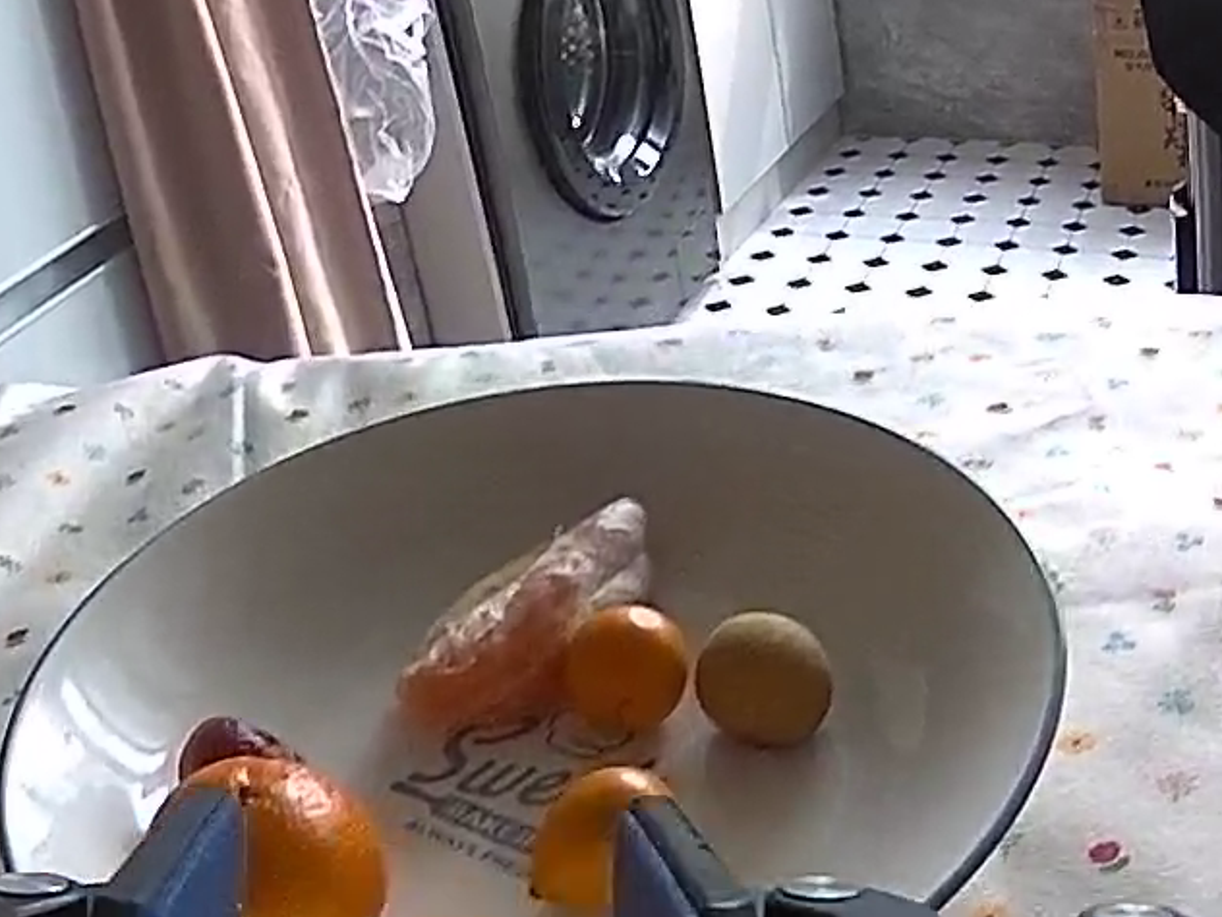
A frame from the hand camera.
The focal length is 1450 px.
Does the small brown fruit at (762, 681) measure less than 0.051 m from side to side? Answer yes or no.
Yes

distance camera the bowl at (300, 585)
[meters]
Looks like 0.338 m.

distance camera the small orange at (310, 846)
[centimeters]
Approximately 23.9 cm.

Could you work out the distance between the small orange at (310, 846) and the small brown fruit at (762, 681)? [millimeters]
Close to 93 mm.

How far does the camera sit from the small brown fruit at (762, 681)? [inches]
10.6 in.

